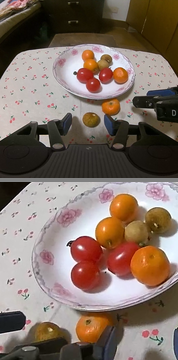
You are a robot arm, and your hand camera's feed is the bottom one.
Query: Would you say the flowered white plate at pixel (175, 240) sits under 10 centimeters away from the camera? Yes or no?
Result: No
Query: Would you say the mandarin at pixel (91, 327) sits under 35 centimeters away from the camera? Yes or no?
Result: Yes
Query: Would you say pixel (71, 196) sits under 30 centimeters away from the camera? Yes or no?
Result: No
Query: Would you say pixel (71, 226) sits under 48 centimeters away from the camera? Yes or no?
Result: Yes
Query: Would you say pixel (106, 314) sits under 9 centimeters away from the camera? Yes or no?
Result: No
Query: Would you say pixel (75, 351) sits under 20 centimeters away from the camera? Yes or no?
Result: Yes
